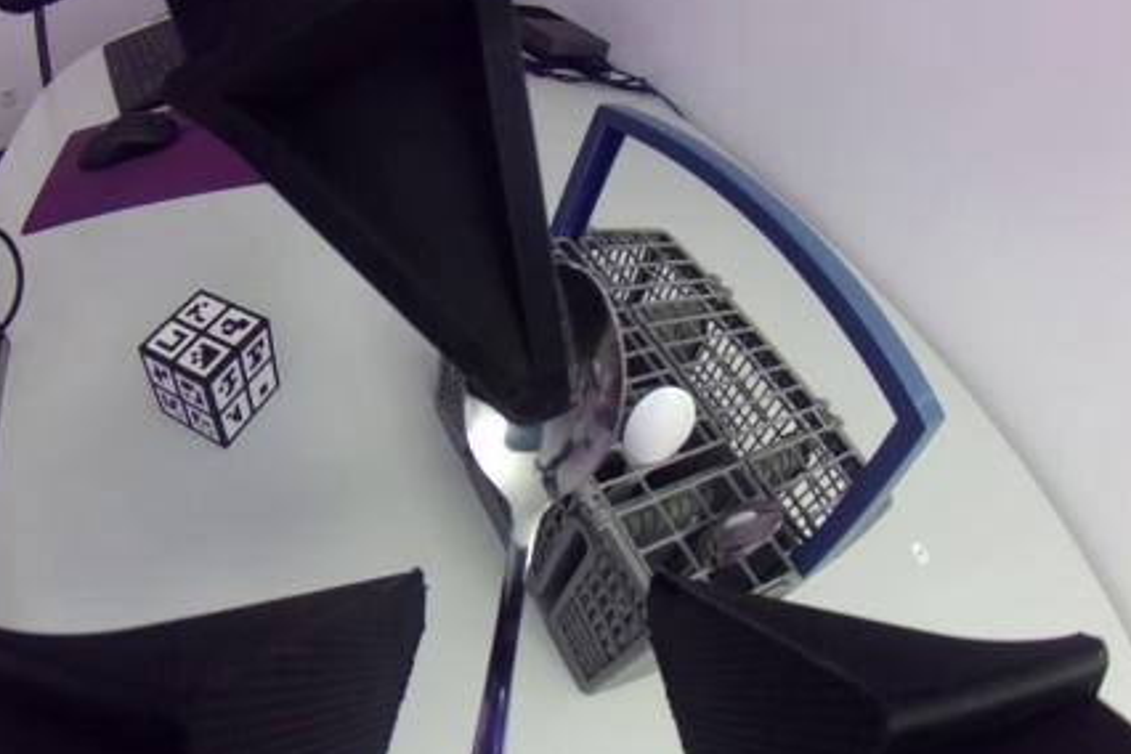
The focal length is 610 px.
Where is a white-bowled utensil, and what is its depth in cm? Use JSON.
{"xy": [654, 418], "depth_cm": 22.9}
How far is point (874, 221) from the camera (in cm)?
63.2
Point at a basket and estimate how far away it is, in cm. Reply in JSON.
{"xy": [715, 436], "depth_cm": 25.9}
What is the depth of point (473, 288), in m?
0.099
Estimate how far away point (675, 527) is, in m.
0.227
